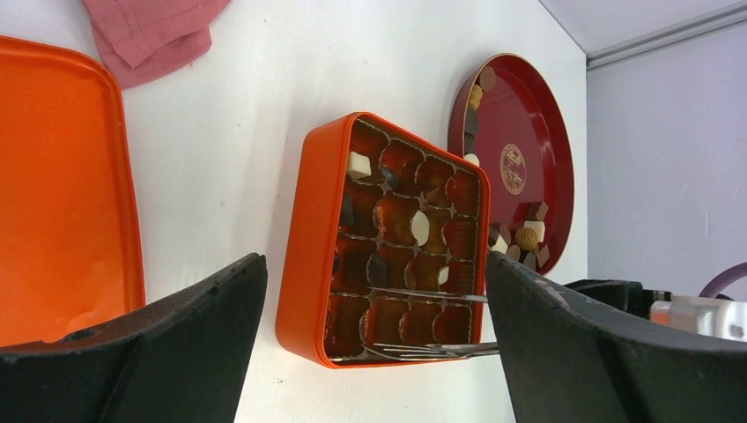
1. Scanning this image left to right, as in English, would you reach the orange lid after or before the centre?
before
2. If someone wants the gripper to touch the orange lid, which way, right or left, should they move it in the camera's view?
left
